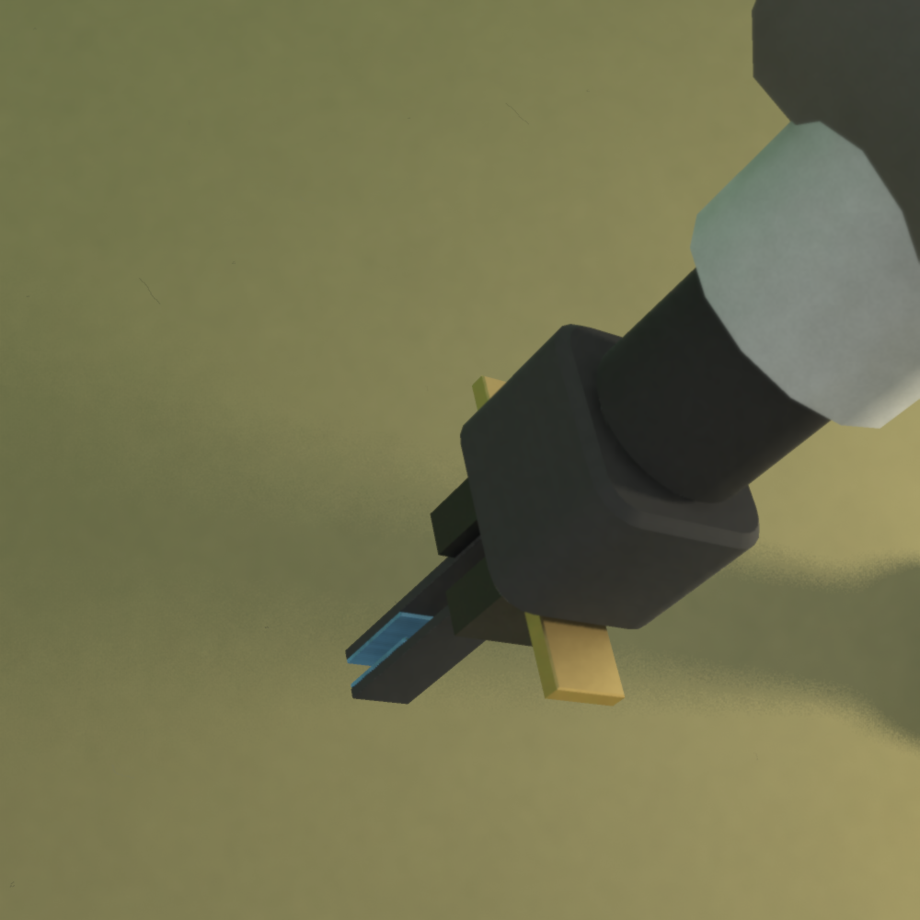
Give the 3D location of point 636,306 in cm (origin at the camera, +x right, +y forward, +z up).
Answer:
(11.5, 92.5, 10.0)

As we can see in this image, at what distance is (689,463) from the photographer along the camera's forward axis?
1.052 ft

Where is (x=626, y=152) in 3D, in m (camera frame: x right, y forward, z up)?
(0.119, 1.011, 0.219)

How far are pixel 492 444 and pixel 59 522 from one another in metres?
0.528

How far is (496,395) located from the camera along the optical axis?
36.2 cm

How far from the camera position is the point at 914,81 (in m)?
0.250

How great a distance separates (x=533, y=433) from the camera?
0.344m

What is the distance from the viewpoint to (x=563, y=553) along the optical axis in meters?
0.332

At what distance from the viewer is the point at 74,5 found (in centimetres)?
110.6

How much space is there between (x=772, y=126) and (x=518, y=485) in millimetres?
757

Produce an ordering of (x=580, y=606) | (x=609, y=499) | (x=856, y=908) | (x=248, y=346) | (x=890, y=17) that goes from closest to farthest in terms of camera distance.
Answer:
(x=890, y=17)
(x=609, y=499)
(x=580, y=606)
(x=856, y=908)
(x=248, y=346)

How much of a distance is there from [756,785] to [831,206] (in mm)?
514

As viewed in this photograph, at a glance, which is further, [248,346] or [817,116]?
[248,346]

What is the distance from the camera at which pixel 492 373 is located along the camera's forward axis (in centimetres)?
89.2

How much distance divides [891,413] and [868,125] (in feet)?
0.221

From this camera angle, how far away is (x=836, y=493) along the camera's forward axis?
839 millimetres

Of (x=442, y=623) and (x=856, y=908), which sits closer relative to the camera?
(x=442, y=623)

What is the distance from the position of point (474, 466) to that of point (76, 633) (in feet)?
1.578

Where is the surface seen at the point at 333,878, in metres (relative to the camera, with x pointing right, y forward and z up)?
(-0.063, 0.703, -0.207)

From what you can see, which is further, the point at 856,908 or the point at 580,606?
the point at 856,908

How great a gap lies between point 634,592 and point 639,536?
2.7cm

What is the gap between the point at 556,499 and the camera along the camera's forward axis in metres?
0.332

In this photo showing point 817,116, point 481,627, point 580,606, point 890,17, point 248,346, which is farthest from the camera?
point 248,346
